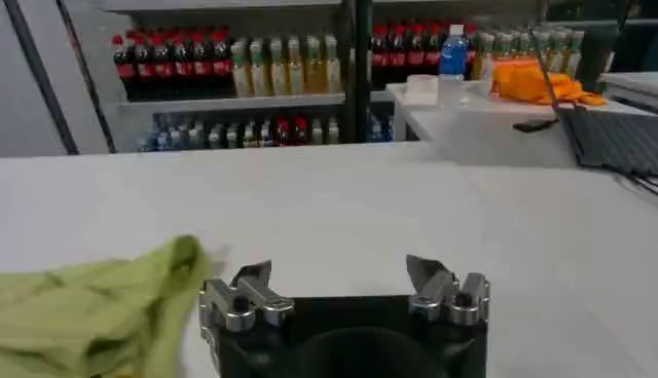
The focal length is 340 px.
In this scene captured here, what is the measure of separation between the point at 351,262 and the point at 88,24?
187.1cm

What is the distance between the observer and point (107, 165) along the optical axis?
2.085 feet

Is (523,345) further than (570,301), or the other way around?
(570,301)

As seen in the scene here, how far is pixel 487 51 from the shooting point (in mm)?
1332

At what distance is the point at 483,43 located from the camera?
1324 millimetres

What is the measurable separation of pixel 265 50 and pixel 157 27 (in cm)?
57.2

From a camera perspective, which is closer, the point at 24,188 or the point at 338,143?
the point at 24,188

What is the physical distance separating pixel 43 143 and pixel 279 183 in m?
2.136

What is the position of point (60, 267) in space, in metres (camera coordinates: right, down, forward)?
(-0.314, 0.083, 0.387)

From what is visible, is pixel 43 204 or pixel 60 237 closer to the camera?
pixel 60 237

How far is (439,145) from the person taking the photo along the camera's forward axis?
68.5 centimetres

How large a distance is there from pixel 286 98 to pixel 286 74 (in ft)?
0.291

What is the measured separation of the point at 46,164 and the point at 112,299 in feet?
1.608

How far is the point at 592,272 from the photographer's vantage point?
356mm

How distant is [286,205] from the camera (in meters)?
0.494

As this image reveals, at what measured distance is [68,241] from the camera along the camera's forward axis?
42.9cm

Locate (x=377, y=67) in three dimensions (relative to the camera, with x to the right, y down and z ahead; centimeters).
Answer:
(17.5, -50.2, 133.0)

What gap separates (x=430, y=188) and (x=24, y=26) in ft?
7.274

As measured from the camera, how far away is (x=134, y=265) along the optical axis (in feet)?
1.248

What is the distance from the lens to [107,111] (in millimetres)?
1266

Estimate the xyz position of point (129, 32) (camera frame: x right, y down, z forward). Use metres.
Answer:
(-0.792, -0.633, 1.307)

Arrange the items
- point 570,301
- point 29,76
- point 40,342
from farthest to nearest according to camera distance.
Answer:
1. point 29,76
2. point 570,301
3. point 40,342

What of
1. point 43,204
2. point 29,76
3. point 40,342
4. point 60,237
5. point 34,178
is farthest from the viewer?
point 29,76
